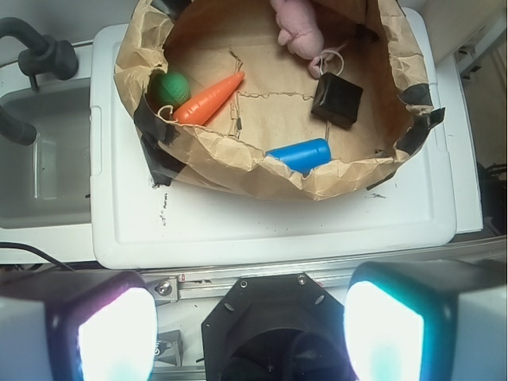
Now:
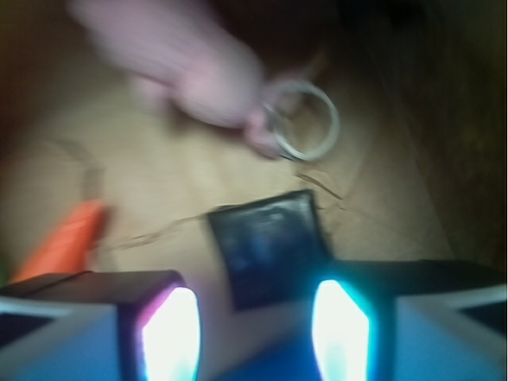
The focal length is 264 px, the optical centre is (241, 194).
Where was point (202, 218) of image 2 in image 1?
[283, 93]
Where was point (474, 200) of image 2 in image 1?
[390, 110]
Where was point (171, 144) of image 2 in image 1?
[277, 61]
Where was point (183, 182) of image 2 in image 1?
[278, 77]
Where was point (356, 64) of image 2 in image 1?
[358, 50]
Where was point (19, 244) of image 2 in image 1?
[198, 84]
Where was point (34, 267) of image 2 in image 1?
[215, 88]
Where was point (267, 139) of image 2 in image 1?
[317, 68]
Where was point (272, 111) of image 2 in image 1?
[322, 57]
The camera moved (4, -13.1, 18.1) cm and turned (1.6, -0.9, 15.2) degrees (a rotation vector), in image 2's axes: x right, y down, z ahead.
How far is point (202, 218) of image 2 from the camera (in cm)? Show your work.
Match in image 1: (283, 93)
Lens distortion: small
Without the rotation = (283, 93) rotated by (-1.6, 0.9, -15.2) degrees = (260, 93)
Shift in y = 93 - 218 = -125 px
Pixels from centre = 93 - 194 = -101 px
Depth = (focal length · move down - pixels from centre · move ahead) / shift = (264 · (-13.1) - (-101) · 18.1) / (-125) = (-3458.4 - (-1828.1)) / (-125) = -1630.3 / (-125) = 13.0 cm
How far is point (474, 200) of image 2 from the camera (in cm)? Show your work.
Match in image 1: (390, 110)
Lens distortion: too large to triangulate
Depth ≈ 10.7 cm
